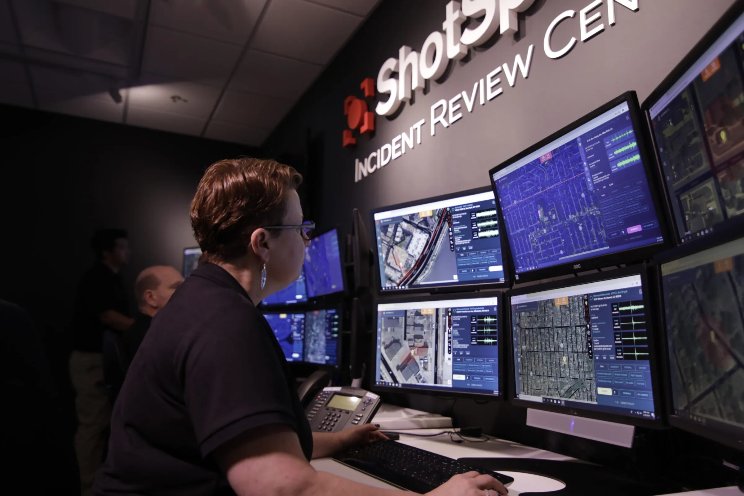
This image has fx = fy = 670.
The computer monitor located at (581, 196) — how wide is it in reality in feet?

approx. 1.6 feet

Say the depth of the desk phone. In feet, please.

approx. 6.8 feet

